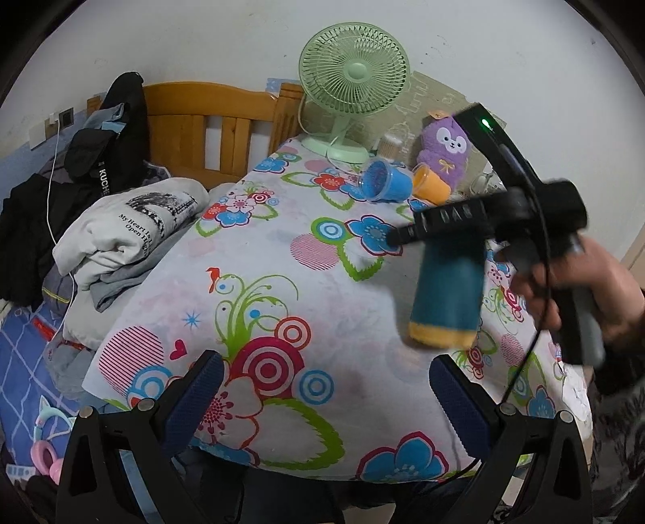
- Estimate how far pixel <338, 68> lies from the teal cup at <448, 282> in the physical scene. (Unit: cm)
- Around 42.6 cm.
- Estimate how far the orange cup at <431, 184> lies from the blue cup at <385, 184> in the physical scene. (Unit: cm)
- Around 15.0 cm.
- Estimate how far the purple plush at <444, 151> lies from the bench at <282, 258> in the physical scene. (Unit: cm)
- Around 53.0 cm.
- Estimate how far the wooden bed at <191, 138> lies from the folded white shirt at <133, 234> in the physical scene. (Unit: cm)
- Around 51.8 cm.
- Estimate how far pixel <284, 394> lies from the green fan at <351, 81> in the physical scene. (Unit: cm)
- Around 49.8 cm.
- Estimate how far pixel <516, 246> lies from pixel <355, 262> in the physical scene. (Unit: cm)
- Around 17.7 cm.
